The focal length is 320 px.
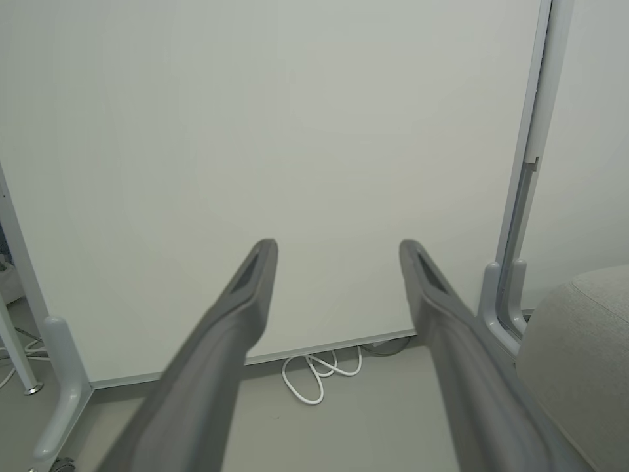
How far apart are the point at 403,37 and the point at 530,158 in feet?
1.33

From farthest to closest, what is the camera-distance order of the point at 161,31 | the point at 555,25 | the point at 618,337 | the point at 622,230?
1. the point at 622,230
2. the point at 555,25
3. the point at 161,31
4. the point at 618,337

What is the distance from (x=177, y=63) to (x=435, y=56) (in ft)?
1.47

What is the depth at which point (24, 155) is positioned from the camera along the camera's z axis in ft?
1.76

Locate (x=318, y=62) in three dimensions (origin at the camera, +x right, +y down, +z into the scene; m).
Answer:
(0.008, -0.301, 0.545)

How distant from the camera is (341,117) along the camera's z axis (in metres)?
0.58

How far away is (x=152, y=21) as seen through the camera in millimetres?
493

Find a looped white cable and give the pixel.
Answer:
[316,376]

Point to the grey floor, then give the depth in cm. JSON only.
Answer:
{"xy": [355, 426], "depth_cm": 65.9}

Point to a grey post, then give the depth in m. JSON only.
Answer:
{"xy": [529, 164], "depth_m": 0.684}

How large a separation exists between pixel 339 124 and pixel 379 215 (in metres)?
0.20

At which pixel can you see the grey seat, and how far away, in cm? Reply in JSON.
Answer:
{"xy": [617, 354], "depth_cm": 38.9}

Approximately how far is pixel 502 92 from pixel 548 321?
0.46 metres

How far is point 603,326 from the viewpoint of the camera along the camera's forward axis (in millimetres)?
418

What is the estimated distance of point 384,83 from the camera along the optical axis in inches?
22.50

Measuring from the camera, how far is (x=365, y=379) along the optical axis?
77.0 cm

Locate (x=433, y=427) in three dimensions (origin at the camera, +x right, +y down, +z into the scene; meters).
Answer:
(0.244, 0.394, 0.637)

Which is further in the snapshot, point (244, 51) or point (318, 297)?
point (318, 297)

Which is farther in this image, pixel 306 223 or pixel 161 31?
pixel 306 223

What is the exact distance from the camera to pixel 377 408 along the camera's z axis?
0.69m

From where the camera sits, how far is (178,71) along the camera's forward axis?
0.52 m

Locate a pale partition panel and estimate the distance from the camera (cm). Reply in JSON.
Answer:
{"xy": [257, 132], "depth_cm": 57.4}
